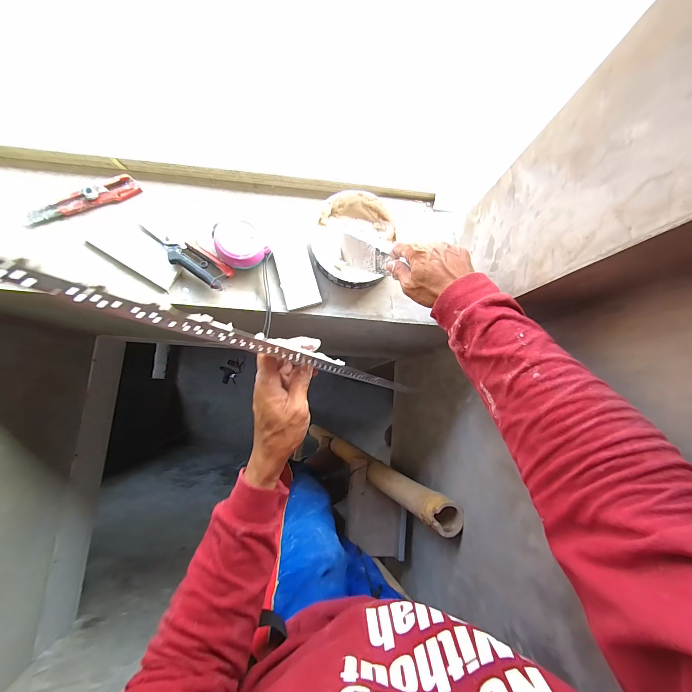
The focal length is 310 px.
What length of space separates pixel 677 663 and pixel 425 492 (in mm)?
501

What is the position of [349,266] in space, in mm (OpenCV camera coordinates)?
(5, -125, 482)

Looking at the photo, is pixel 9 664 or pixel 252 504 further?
pixel 9 664

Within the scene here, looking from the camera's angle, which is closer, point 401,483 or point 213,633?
point 213,633

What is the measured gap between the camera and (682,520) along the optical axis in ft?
0.643

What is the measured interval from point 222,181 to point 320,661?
90.4 centimetres

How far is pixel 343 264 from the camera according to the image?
488 millimetres

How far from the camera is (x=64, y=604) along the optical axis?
0.967 metres

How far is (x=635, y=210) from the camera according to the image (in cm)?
22.5

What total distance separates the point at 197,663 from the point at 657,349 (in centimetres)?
50.2

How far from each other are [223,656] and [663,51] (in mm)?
604

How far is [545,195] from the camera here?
322 mm

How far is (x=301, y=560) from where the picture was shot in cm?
48.4

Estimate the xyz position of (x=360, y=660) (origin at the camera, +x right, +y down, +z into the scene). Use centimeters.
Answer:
(1.4, 28.9, 28.2)

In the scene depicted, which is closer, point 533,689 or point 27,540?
point 533,689

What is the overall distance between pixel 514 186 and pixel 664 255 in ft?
0.575

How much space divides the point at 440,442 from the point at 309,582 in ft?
1.440

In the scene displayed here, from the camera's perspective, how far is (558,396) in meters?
0.265

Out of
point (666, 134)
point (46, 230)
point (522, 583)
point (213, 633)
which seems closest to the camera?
point (666, 134)

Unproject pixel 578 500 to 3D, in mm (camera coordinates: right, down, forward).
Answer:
(187, 125, 247)

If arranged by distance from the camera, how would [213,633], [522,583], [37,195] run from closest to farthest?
[213,633] < [522,583] < [37,195]

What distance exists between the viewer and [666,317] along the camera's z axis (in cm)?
27.4

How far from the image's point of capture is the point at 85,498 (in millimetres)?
1009
